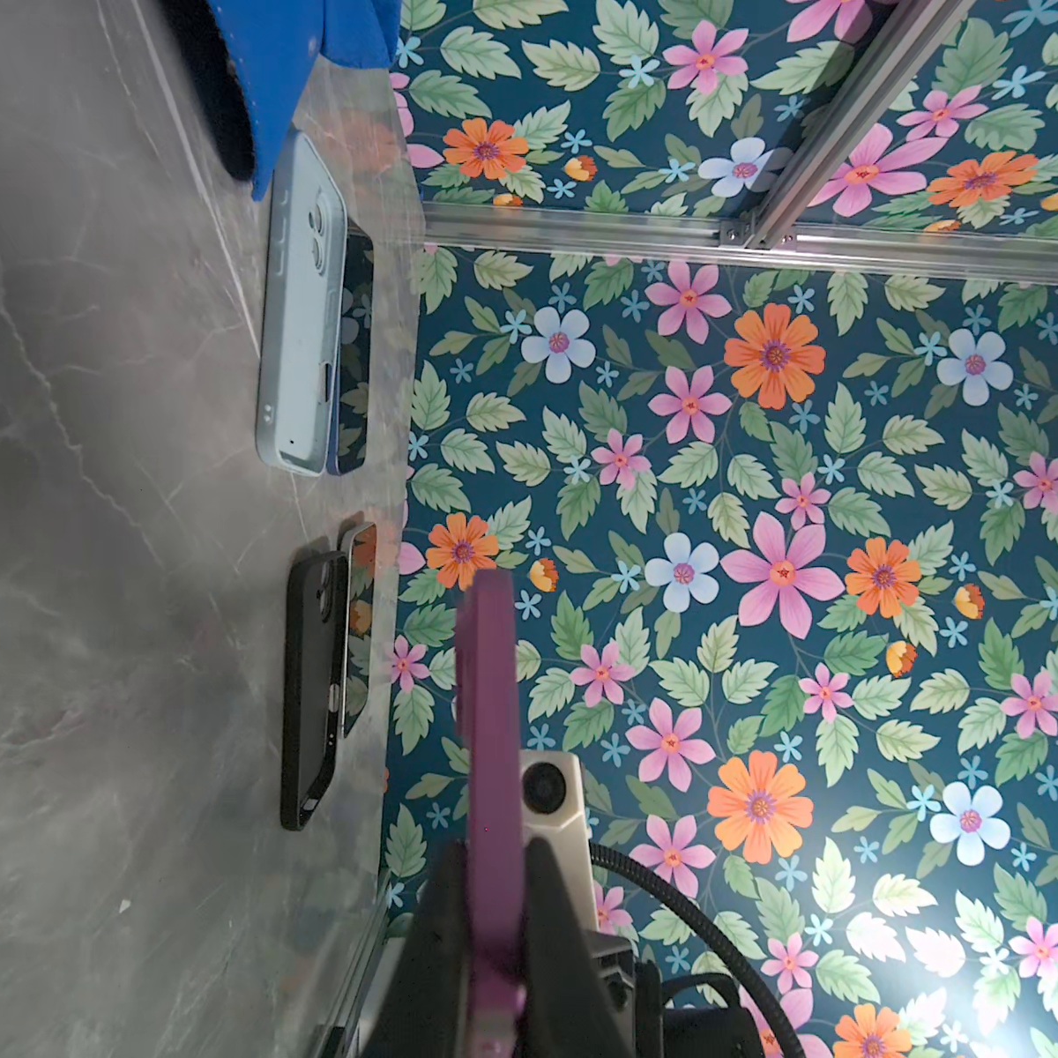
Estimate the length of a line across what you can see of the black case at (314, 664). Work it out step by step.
True span ~ 15.6 cm
Edge pixels: (307, 822), (319, 555)
Span in pixels = sqrt((319 - 307)**2 + (822 - 555)**2) = 267 px
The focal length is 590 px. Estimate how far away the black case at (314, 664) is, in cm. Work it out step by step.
Depth = focal length * true span / span in pixels = 590 * 15.6 / 267 = 34.5 cm
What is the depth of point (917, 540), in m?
0.700
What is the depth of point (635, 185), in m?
0.643
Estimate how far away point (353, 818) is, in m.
0.522
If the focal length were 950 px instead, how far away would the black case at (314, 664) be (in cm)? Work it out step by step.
Depth = focal length * true span / span in pixels = 950 * 15.6 / 267 = 55.5 cm
